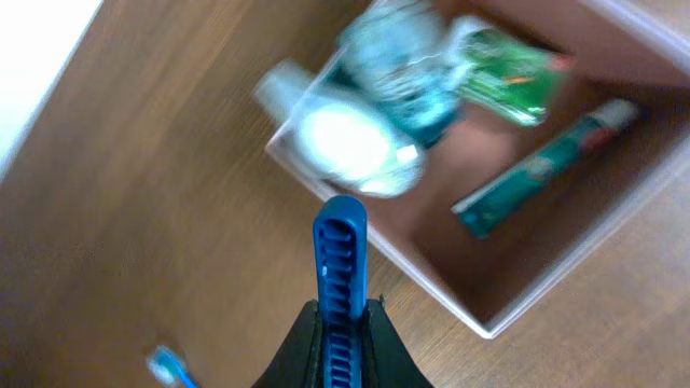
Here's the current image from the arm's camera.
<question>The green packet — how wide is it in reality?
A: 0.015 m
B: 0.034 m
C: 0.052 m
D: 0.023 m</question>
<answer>C</answer>
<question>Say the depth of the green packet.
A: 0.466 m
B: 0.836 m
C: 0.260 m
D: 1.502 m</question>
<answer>C</answer>
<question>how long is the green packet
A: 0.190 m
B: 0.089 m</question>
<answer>B</answer>
